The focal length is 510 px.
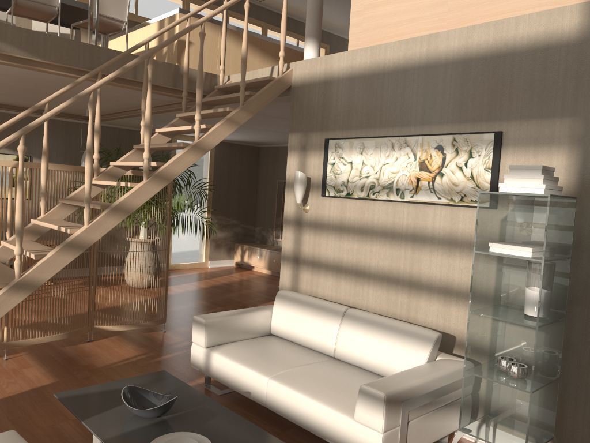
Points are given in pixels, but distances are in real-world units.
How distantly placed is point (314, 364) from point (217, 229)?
21.5 feet

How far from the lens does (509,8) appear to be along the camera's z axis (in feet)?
11.1

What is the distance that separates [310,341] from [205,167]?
6.24 m

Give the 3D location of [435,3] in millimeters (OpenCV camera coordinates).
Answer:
(1041, -1614, 3791)

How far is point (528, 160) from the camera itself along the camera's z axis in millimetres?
3100

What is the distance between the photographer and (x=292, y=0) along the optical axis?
9.60 m

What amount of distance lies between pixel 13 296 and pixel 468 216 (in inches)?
117

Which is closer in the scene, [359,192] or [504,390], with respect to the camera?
[504,390]

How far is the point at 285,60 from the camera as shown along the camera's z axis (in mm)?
7286

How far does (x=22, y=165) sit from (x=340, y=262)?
2409 mm

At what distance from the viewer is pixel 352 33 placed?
14.4 feet

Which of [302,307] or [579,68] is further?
[302,307]

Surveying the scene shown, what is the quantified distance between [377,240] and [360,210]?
0.92 feet

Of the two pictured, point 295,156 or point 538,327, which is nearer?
point 538,327

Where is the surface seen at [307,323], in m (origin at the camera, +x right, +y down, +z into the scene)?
(0.10, 0.76, 3.78)

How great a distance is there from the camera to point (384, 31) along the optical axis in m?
4.13

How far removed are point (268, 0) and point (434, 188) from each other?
293 inches

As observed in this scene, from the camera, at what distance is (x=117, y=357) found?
444cm

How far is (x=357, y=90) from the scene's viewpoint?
4.08 meters

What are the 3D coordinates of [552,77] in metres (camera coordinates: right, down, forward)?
(1.51, -0.84, 3.00)

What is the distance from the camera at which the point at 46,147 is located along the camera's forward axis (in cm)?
415

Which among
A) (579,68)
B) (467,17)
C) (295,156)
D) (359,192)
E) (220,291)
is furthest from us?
(220,291)

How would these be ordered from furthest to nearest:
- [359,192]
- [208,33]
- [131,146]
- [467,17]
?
[131,146] > [208,33] > [359,192] > [467,17]
